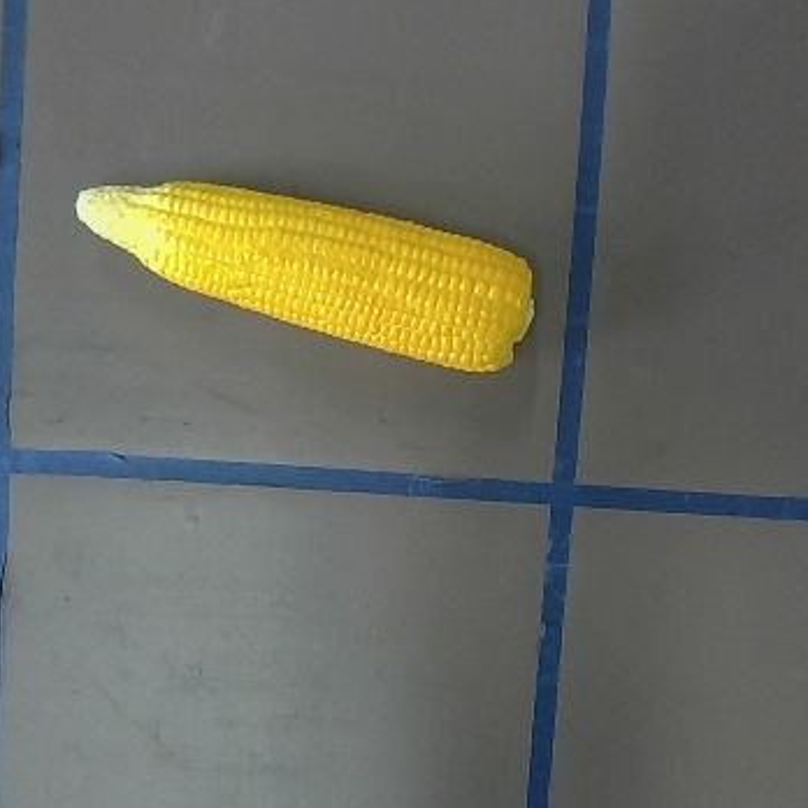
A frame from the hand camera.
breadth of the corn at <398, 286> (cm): 4.7
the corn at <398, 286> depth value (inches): 16.0
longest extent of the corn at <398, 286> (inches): 7.2
